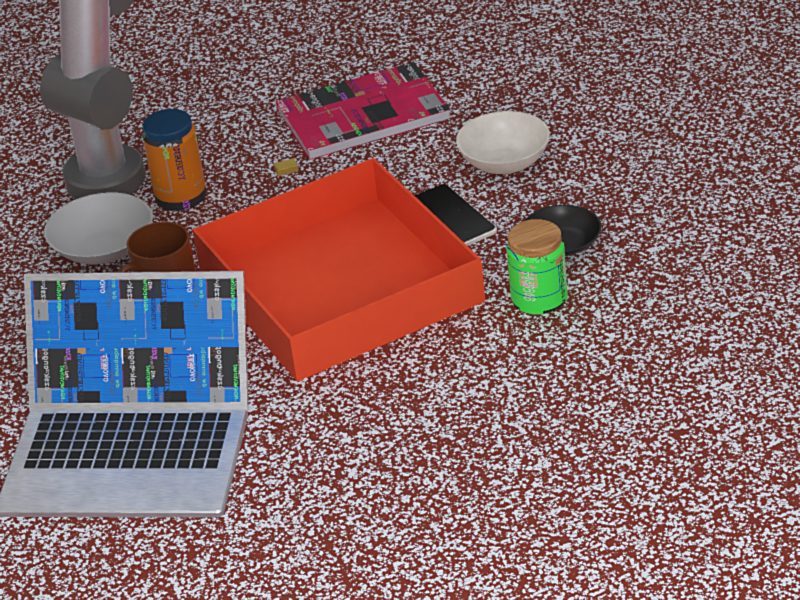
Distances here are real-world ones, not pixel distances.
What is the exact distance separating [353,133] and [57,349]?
694 mm

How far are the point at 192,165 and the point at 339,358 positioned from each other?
1.537 feet

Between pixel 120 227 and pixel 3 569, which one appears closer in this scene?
pixel 3 569

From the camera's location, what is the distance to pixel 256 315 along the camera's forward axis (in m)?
3.27

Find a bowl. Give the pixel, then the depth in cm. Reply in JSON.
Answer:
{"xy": [96, 227], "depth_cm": 354.5}

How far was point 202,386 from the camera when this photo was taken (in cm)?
316.6

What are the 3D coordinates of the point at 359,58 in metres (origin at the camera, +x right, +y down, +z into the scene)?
(-0.067, -0.399, 3.868)

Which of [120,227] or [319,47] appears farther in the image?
[319,47]

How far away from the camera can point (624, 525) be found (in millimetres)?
2926

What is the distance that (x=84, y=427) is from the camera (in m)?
3.16

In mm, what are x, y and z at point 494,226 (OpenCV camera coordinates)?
(139, -108, 3442)

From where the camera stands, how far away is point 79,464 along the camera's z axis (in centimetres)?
310.4

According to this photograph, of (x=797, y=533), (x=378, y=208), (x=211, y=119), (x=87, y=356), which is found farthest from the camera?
(x=211, y=119)

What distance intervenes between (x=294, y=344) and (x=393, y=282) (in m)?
0.25

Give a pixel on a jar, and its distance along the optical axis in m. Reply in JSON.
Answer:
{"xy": [174, 160], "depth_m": 3.505}

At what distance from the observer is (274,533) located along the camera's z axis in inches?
117.25

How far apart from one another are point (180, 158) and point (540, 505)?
2.875 ft

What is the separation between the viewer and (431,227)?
133.18 inches

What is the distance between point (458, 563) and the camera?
2901mm
